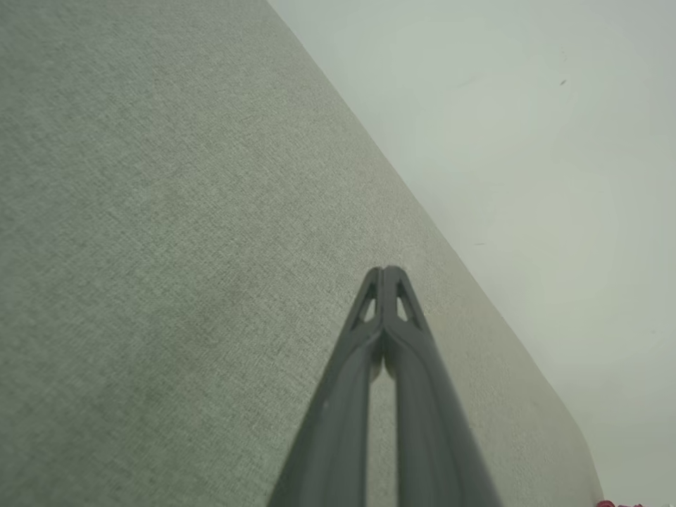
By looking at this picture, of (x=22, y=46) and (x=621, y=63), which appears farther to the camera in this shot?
(x=621, y=63)

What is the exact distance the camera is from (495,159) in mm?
568

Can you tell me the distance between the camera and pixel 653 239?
54.3cm

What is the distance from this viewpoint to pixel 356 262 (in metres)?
0.278

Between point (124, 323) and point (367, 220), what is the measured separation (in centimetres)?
23.0

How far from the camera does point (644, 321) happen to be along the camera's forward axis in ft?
2.029

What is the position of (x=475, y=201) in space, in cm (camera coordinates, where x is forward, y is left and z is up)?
(61.2, -25.7, 9.8)

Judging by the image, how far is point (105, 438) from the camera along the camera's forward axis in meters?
0.127

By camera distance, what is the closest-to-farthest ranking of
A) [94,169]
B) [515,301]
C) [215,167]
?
[94,169]
[215,167]
[515,301]

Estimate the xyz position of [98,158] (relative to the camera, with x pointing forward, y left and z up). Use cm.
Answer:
(17.0, 11.0, 4.4)

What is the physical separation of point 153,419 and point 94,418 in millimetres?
20

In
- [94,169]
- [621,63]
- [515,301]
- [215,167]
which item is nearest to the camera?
[94,169]

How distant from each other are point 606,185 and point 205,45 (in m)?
0.617

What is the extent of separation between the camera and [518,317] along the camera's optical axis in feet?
2.300

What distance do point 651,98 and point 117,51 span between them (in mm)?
658

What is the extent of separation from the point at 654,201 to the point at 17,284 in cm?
76.9

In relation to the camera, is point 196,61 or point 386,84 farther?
point 386,84

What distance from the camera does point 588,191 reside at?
1.783 ft

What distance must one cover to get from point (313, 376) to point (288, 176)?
0.151 meters

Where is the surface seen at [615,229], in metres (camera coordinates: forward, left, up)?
(0.557, -0.505, 0.046)

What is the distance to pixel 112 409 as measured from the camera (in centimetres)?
13.2

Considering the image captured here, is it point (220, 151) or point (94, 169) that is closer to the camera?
point (94, 169)

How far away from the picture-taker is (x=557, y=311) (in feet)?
2.198
